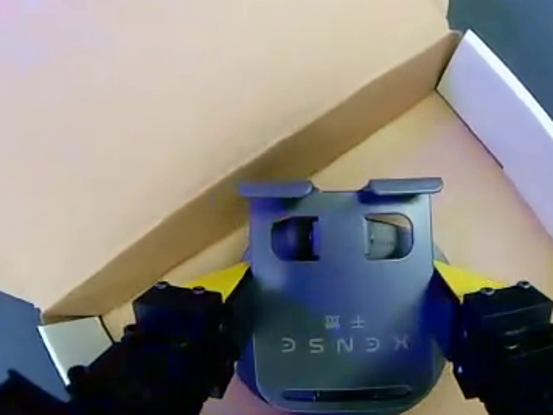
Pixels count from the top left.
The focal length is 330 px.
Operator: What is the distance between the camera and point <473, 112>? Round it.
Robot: 10 cm or so.
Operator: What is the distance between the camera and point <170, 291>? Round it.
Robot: 9 cm or so.
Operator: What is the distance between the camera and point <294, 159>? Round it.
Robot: 10 cm or so.
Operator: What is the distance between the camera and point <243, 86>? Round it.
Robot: 8 cm or so.
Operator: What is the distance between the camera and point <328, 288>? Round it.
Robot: 9 cm or so.
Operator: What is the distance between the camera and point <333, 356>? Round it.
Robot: 9 cm or so.
